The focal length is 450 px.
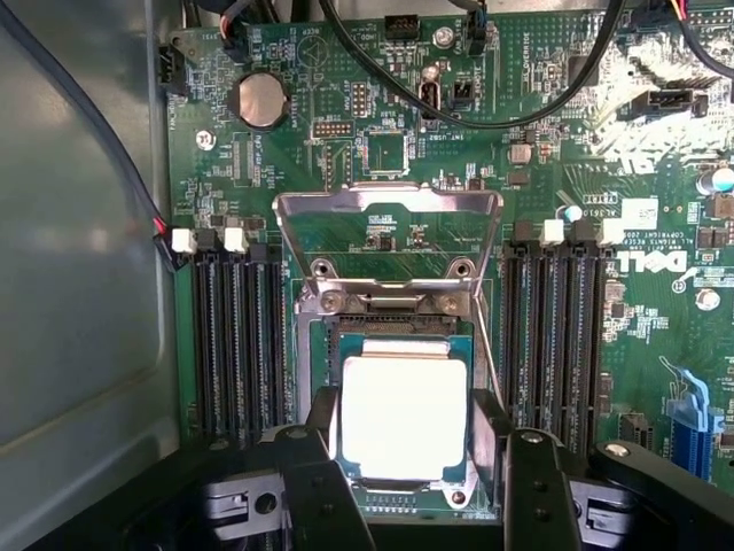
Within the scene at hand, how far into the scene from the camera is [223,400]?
0.624 feet

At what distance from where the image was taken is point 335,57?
176mm

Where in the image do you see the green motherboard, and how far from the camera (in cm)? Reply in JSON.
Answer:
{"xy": [287, 149], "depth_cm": 18.1}

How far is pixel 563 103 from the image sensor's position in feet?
0.521

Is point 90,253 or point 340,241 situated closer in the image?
point 90,253

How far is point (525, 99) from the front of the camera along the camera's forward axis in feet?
0.561

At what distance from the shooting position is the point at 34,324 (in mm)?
122

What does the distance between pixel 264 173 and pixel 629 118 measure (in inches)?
5.61

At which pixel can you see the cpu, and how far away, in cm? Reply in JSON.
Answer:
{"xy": [403, 416], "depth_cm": 14.3}

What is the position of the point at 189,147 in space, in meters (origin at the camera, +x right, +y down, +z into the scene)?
(-0.073, -0.055, 0.185)

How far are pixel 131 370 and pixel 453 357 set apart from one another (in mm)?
117

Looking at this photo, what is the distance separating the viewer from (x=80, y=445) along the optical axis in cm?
14.0

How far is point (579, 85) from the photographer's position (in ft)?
0.516

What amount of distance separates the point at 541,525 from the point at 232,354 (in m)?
0.142

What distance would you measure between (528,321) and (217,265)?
125 mm

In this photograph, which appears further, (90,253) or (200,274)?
(200,274)

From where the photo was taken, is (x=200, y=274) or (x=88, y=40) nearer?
(x=88, y=40)

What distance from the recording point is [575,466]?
3.93 inches

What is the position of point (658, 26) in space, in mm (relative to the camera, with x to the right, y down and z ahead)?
(108, -94, 166)
